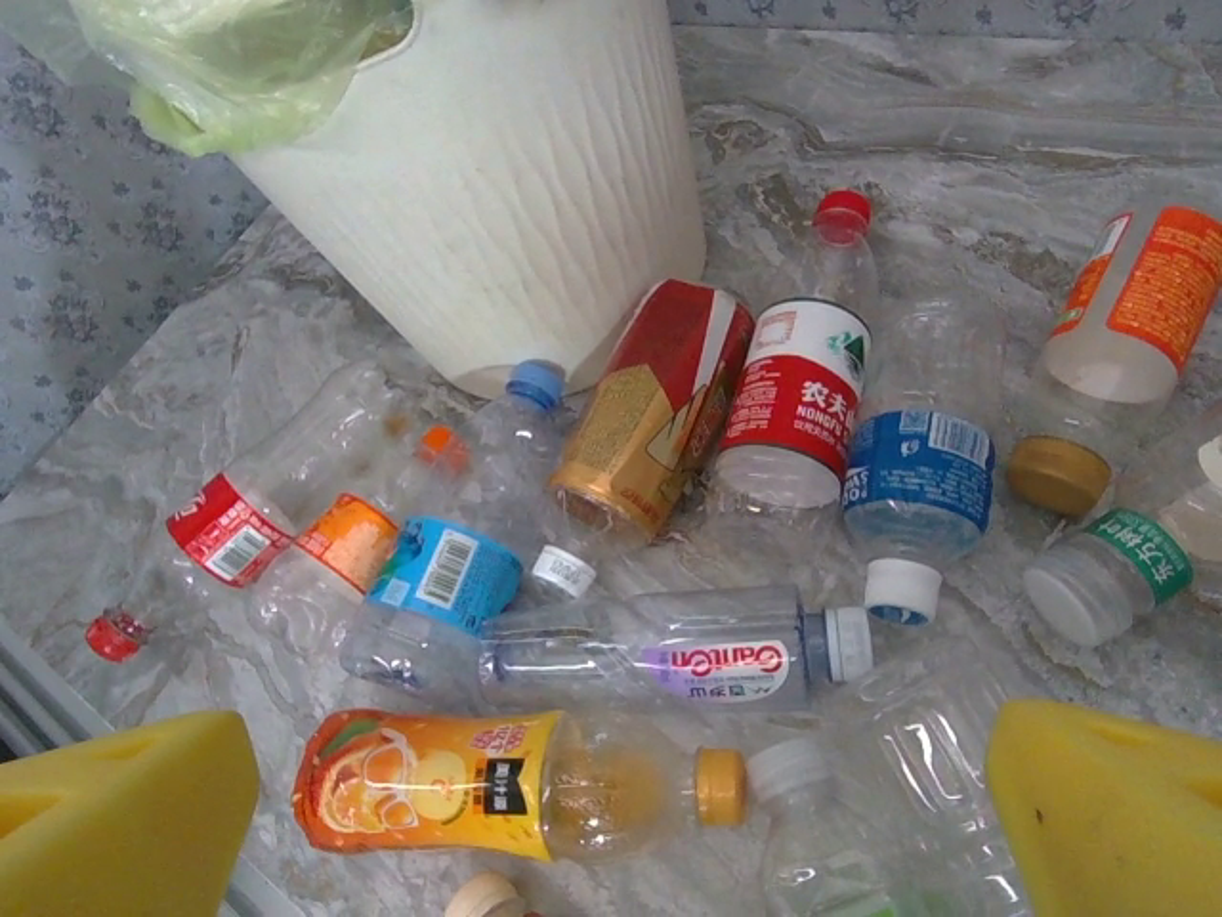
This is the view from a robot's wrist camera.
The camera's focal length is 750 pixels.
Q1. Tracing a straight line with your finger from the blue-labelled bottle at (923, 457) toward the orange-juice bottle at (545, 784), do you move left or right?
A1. left

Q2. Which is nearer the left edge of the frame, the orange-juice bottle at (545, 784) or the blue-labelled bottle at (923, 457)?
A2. the orange-juice bottle

